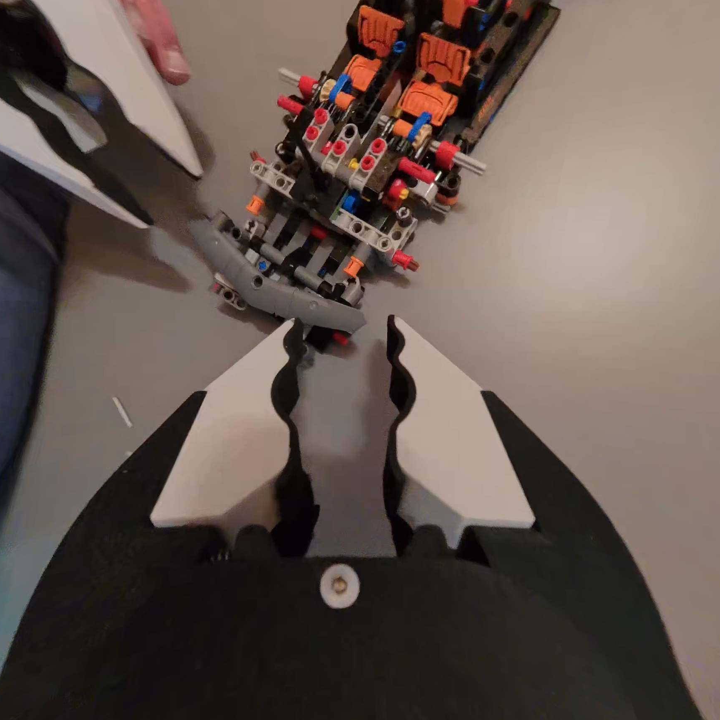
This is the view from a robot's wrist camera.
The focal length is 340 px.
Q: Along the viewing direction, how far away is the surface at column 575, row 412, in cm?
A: I'd estimate 16.0 cm.
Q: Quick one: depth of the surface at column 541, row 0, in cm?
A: I'd say 14.9 cm.
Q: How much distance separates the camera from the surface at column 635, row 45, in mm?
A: About 155 mm from the camera.
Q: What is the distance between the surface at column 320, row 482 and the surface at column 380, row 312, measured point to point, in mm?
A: I'd say 100 mm.
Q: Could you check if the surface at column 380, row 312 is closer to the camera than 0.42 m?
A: Yes.
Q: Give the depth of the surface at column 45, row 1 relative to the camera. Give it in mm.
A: I'd say 104 mm.
